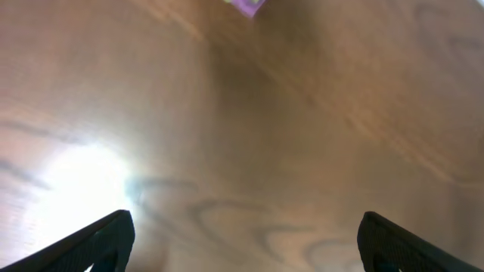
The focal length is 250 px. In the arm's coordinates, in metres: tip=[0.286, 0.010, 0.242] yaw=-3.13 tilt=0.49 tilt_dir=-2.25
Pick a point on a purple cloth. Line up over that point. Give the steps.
Purple cloth: pixel (247, 10)
Going straight down, the gripper lands at: (182, 146)
Offset right in the image ≈ 0.087 m
Offset up in the image ≈ 0.186 m
Image right, in the arm's axes = (cos(yaw), sin(yaw)) = (cos(-3.13), sin(-3.13)) = (-1.000, -0.012)
Image up, in the arm's axes = (-sin(yaw), cos(yaw)) = (0.012, -1.000)
Move = offset right × image right + offset up × image up = 0.087 × (-1.000, -0.012) + 0.186 × (0.012, -1.000) = (-0.085, -0.187) m
Target = tip + move = (0.286, 0.010) + (-0.085, -0.187) = (0.201, -0.177) m
Distance to move = √((-0.085)² + (-0.187)²) = 0.205 m
Lined up before the move (within 0.02 m)? 0.205 ≥ 0.02, so no
